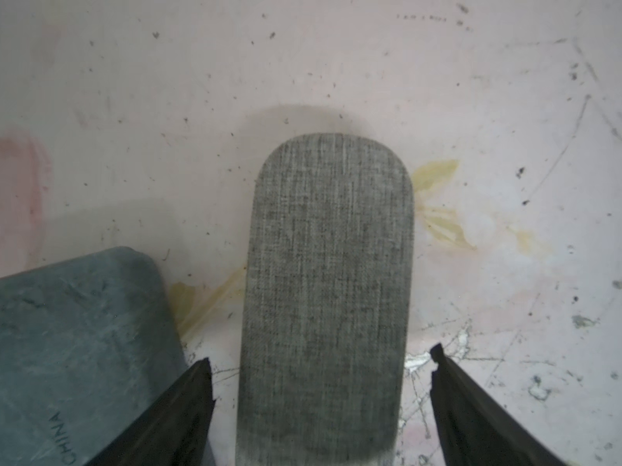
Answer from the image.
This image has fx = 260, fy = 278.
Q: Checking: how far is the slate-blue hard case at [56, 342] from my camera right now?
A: The picture puts the slate-blue hard case at [56, 342] at a depth of 97 mm.
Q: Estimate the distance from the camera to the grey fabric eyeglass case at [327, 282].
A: In camera coordinates, the grey fabric eyeglass case at [327, 282] has a depth of 90 mm.
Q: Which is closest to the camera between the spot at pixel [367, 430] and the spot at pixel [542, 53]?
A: Between the spot at pixel [367, 430] and the spot at pixel [542, 53], the one closer to the camera is the spot at pixel [367, 430].
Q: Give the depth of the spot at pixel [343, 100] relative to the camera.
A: The scene depth at the spot at pixel [343, 100] is 116 mm.
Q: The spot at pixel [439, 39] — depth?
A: The estimated depth of the spot at pixel [439, 39] from the camera is 112 mm.
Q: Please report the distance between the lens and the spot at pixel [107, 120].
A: From the look of it, the spot at pixel [107, 120] is 121 mm from the camera.
